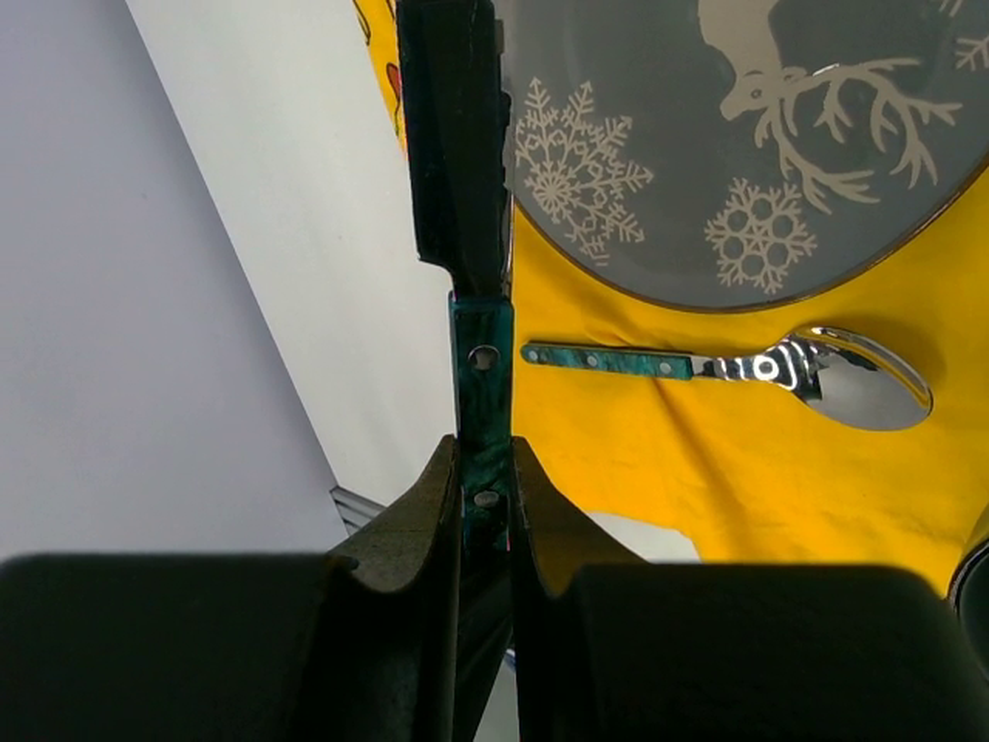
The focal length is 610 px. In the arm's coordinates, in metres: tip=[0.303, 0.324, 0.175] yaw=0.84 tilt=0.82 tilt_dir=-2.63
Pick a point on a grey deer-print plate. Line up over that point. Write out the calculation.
Grey deer-print plate: pixel (727, 155)
Going straight down, the gripper lands at: (755, 267)
Gap right in the picture ≈ -0.024 m
Gap up in the picture ≈ 0.036 m
Picture right, in the arm's axes = (cos(yaw), sin(yaw)) = (cos(0.84), sin(0.84)) = (0.667, 0.745)
Picture up, in the arm's axes = (-sin(yaw), cos(yaw)) = (-0.745, 0.667)
Move = gap right * picture right + gap up * picture up = -0.024 * (0.667, 0.745) + 0.036 * (-0.745, 0.667) = (-0.043, 0.006) m
New position = tip + move = (0.303, 0.324) + (-0.043, 0.006) = (0.260, 0.330) m
Distance to move = sqrt((-0.043)^2 + 0.006^2) = 0.043 m
Already lined up (within 0.02 m)? 0.043 >= 0.02, so no
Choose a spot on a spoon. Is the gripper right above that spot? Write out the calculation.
Spoon: pixel (839, 371)
Going straight down, the gripper lands at: (755, 267)
Gap right in the picture ≈ 0.042 m
Gap up in the picture ≈ -0.026 m
Picture right, in the arm's axes = (cos(yaw), sin(yaw)) = (cos(0.84), sin(0.84)) = (0.667, 0.745)
Picture up, in the arm's axes = (-sin(yaw), cos(yaw)) = (-0.745, 0.667)
Move = gap right * picture right + gap up * picture up = 0.042 * (0.667, 0.745) + (-0.026) * (-0.745, 0.667) = (0.047, 0.014) m
New position = tip + move = (0.303, 0.324) + (0.047, 0.014) = (0.350, 0.338) m
Distance to move = sqrt(0.047^2 + 0.014^2) = 0.049 m
Lined up (within 0.02 m)? 0.049 >= 0.02, so no
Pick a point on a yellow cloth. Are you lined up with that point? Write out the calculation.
Yellow cloth: pixel (730, 464)
Going straight down, the gripper lands at: (755, 267)
Gap right in the picture ≈ 0.010 m, after correcting for the viewing angle (in raw pixels, the point is left of the landing spot)
Gap up in the picture ≈ -0.106 m
Picture right, in the arm's axes = (cos(yaw), sin(yaw)) = (cos(0.84), sin(0.84)) = (0.667, 0.745)
Picture up, in the arm's axes = (-sin(yaw), cos(yaw)) = (-0.745, 0.667)
Move = gap right * picture right + gap up * picture up = 0.010 * (0.667, 0.745) + (-0.106) * (-0.745, 0.667) = (0.086, -0.063) m
New position = tip + move = (0.303, 0.324) + (0.086, -0.063) = (0.389, 0.261) m
Distance to move = sqrt(0.086^2 + (-0.063)^2) = 0.107 m
Lined up (within 0.02 m)? 0.107 >= 0.02, so no
